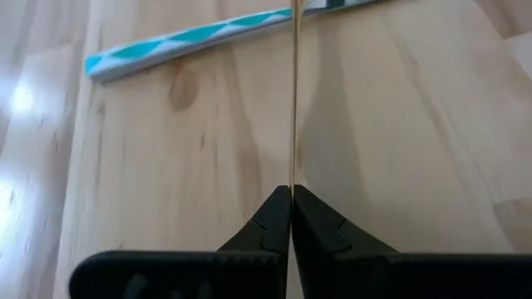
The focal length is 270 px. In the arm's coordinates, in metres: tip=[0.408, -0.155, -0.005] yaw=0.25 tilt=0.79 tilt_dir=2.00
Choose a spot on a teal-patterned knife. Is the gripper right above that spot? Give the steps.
Teal-patterned knife: at (199, 37)
Where the gripper would land: (292, 199)
Gap right in the picture ≈ -0.045 m
Gap up in the picture ≈ 0.087 m
Picture right, in the arm's axes = (cos(yaw), sin(yaw)) = (cos(0.25), sin(0.25)) = (0.969, 0.247)
Picture up, in the arm's axes = (-sin(yaw), cos(yaw)) = (-0.247, 0.969)
Move = gap right × picture right + gap up × picture up = -0.045 × (0.969, 0.247) + 0.087 × (-0.247, 0.969) = (-0.065, 0.073) m
Target = tip + move = (0.408, -0.155) + (-0.065, 0.073) = (0.343, -0.082) m
Length of the move = √((-0.065)² + 0.073²) = 0.098 m
Lined up (within 0.02 m)? 0.098 ≥ 0.02, so no
